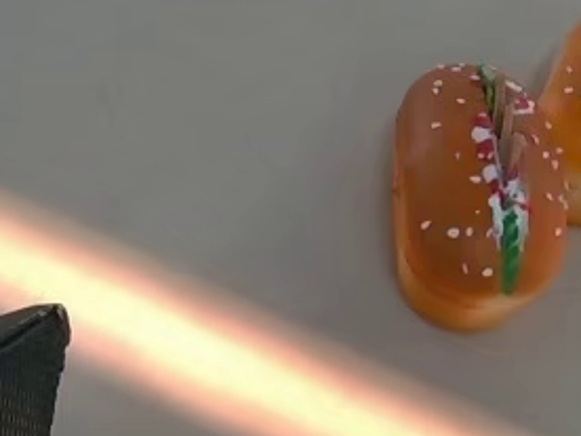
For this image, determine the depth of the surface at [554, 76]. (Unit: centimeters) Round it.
29
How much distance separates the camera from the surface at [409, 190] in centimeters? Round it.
25
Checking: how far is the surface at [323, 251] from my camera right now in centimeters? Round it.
26
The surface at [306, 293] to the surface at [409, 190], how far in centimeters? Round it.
4
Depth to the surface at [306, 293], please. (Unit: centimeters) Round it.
25
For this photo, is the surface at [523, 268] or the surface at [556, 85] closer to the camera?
surface at [523, 268]
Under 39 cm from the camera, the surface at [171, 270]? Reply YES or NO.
YES
